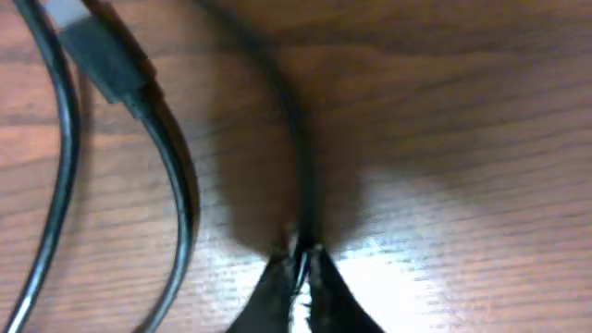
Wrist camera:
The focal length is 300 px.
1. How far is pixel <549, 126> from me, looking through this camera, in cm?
7.6
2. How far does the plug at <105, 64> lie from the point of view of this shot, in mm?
78
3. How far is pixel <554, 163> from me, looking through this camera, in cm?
7.9
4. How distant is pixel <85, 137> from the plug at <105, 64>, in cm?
2.4
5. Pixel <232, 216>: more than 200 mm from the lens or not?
No
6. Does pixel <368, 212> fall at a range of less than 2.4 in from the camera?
No
